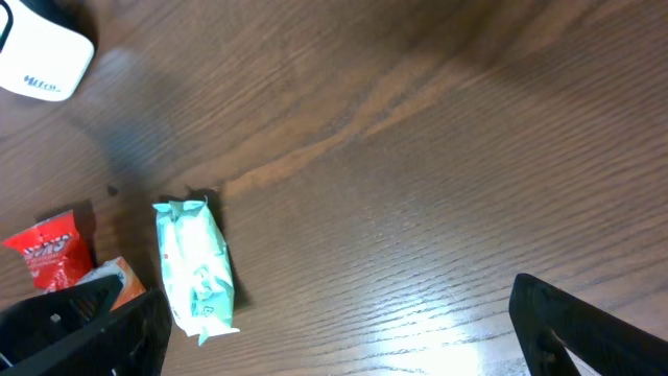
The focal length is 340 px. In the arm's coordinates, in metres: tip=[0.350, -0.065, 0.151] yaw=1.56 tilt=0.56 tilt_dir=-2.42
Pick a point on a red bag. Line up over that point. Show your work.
Red bag: pixel (52, 247)
Going straight down, the gripper lands at: (417, 230)
Gap right in the image ≈ -0.378 m
Gap up in the image ≈ -0.039 m
Image right, in the arm's axes = (cos(yaw), sin(yaw)) = (cos(1.56), sin(1.56)) = (0.011, 1.000)
Image up, in the arm's axes = (-sin(yaw), cos(yaw)) = (-1.000, 0.011)
Move = gap right * image right + gap up * image up = -0.378 * (0.011, 1.000) + (-0.039) * (-1.000, 0.011) = (0.035, -0.378) m
Target = tip + move = (0.350, -0.065) + (0.035, -0.378) = (0.385, -0.443) m
Distance to move = sqrt(0.035^2 + (-0.378)^2) = 0.380 m
Lined up before moving (within 0.02 m)? 0.380 >= 0.02, so no
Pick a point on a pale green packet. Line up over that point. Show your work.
Pale green packet: pixel (191, 241)
Going straight down, the gripper lands at: (417, 230)
Gap right in the image ≈ -0.187 m
Gap up in the image ≈ -0.019 m
Image right, in the arm's axes = (cos(yaw), sin(yaw)) = (cos(1.56), sin(1.56)) = (0.011, 1.000)
Image up, in the arm's axes = (-sin(yaw), cos(yaw)) = (-1.000, 0.011)
Move = gap right * image right + gap up * image up = -0.187 * (0.011, 1.000) + (-0.019) * (-1.000, 0.011) = (0.017, -0.187) m
Target = tip + move = (0.350, -0.065) + (0.017, -0.187) = (0.367, -0.252) m
Distance to move = sqrt(0.017^2 + (-0.187)^2) = 0.188 m
Lined up before moving (within 0.02 m)? 0.188 >= 0.02, so no
